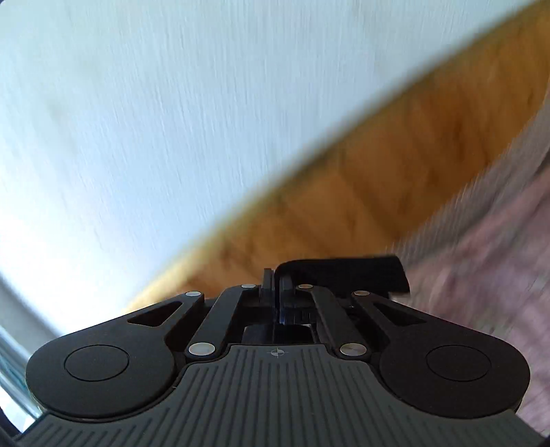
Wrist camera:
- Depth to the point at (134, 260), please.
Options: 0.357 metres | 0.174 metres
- 0.357 metres
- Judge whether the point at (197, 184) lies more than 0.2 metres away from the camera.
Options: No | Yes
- Yes
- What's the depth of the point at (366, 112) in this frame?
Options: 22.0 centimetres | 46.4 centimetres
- 22.0 centimetres
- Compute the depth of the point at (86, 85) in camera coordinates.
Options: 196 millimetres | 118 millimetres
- 196 millimetres
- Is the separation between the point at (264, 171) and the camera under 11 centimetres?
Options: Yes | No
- No
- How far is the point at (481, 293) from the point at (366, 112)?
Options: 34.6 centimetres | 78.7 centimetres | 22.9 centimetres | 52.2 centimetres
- 22.9 centimetres
